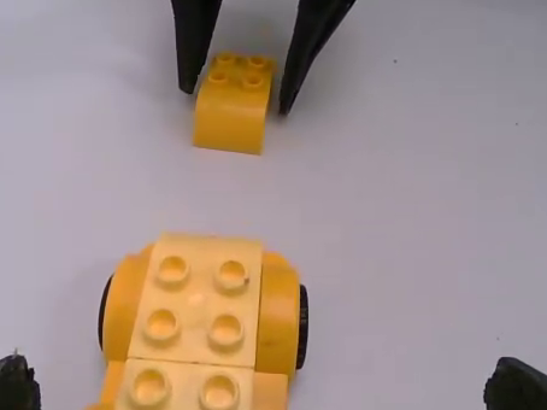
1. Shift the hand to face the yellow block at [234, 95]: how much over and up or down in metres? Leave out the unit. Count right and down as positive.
(-0.01, -0.03)
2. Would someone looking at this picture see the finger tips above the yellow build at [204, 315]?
no
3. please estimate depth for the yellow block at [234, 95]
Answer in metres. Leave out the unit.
0.21
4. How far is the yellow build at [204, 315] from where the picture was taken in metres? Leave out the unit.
0.12
